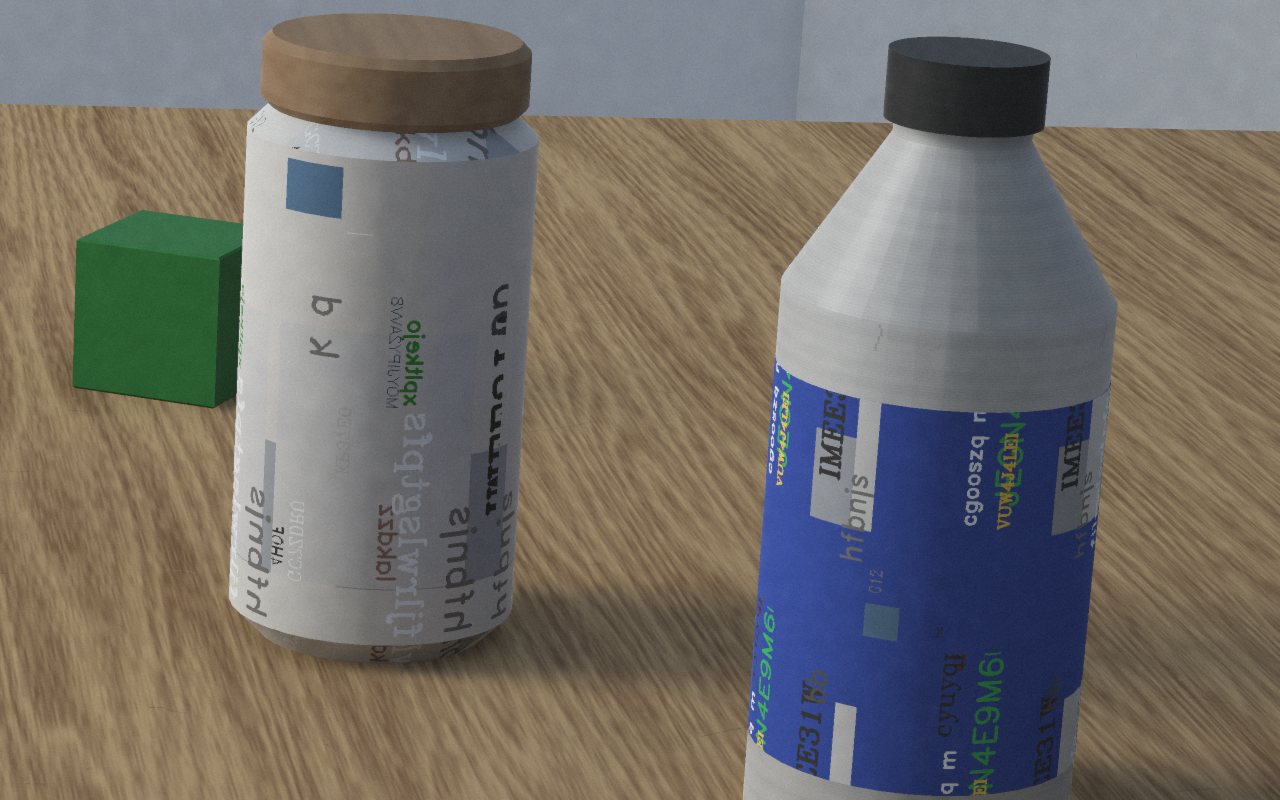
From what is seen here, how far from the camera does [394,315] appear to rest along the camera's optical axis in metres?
0.836

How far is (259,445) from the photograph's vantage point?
0.854 m

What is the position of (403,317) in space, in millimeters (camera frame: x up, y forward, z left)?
(17, 836, 48)

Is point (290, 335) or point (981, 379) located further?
point (290, 335)

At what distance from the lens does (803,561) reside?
2.505 ft

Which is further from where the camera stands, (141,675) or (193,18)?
(193,18)

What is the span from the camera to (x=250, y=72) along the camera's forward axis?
4077mm

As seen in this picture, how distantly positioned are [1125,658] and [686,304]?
313 mm

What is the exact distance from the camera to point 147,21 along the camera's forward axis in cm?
397.1

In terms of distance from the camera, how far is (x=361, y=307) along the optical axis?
0.835m

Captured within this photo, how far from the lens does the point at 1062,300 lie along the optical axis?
0.749m

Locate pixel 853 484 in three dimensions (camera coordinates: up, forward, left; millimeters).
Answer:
(-15, 752, -39)

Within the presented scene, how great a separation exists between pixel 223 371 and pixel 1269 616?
11.00 inches

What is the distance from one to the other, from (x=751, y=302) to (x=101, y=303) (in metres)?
0.223

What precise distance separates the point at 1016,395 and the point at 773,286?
468mm

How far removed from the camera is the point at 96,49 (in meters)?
3.935

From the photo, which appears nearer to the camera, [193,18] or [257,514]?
[257,514]
